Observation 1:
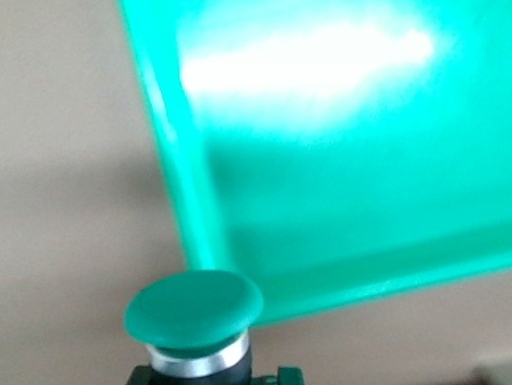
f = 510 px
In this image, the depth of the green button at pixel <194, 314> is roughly 140 mm.
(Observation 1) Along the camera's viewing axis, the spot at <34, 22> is 284 mm out.
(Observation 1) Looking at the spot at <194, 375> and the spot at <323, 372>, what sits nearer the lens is the spot at <194, 375>.
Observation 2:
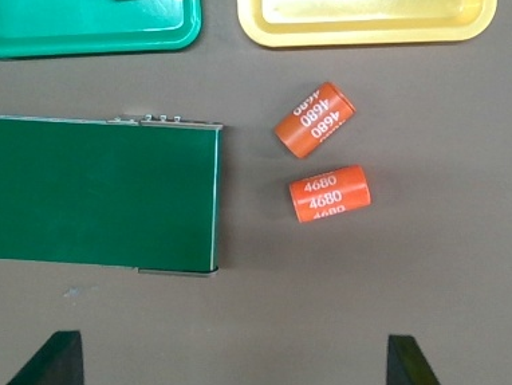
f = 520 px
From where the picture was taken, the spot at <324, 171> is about 587 mm away.
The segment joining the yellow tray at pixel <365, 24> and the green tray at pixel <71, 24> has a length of 318 mm.
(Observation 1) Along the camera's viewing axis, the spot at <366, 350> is 315 mm out.
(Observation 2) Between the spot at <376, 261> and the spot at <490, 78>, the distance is 242 mm.
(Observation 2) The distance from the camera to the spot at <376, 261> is 609 mm.
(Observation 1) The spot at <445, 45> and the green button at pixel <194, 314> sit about 224 mm from each other.
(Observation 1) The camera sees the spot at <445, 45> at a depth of 288 mm.
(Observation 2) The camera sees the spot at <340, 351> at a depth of 640 mm.
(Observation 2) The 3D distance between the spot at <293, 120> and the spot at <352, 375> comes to 328 mm.
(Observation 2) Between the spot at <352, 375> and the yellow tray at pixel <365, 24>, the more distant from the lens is the spot at <352, 375>.
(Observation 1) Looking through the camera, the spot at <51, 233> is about 303 mm away.
